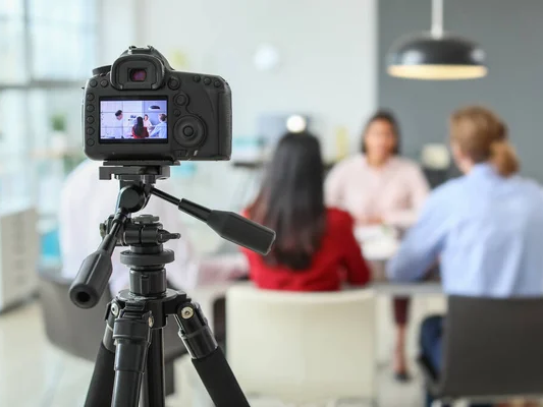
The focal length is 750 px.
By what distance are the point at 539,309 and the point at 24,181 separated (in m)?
4.40

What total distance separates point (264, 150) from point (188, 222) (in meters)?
2.68

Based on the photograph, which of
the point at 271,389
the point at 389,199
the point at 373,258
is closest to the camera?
the point at 271,389

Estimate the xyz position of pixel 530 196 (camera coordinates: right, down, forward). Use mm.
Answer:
(868, -22, 2539)

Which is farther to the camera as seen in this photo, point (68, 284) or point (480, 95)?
point (480, 95)

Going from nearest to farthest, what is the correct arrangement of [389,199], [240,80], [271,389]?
[271,389] → [389,199] → [240,80]

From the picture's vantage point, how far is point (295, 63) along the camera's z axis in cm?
687

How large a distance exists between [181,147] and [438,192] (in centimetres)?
177

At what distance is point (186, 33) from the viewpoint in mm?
6964

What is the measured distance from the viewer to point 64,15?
20.3ft

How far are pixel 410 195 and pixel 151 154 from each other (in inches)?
133

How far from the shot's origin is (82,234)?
8.48 ft

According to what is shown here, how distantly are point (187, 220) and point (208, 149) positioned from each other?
11.8ft

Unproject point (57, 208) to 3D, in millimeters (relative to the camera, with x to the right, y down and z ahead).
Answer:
(-1737, 37, 6118)

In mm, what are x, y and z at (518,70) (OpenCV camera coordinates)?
(2070, -1117, 6353)

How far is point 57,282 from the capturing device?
2361 millimetres

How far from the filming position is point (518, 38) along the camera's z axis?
20.8 feet

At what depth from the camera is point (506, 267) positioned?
2571 millimetres

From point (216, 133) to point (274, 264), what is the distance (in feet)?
4.54

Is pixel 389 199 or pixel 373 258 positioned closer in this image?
pixel 373 258

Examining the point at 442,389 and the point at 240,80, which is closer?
the point at 442,389

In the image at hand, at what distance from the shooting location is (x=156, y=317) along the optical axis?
1.11 metres

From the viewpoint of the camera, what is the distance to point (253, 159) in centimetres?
660
